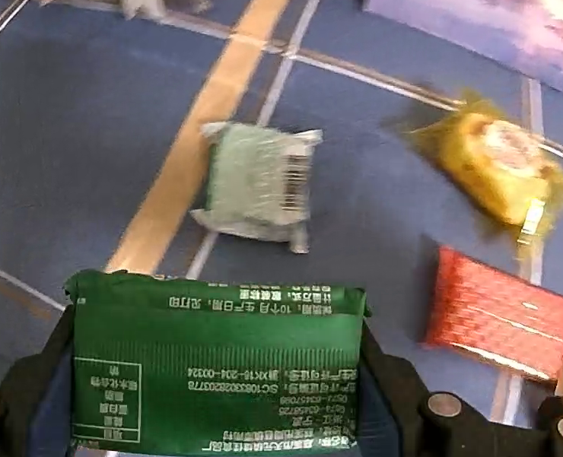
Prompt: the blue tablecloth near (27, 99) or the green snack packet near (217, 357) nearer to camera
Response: The green snack packet

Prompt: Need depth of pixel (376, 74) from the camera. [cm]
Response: ~32.6 cm

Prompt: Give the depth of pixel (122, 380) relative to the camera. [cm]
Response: ~8.8 cm

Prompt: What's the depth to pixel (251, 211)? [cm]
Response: ~24.4 cm

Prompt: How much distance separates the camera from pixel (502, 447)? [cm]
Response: ~7.4 cm

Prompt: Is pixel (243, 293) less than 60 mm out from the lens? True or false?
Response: False

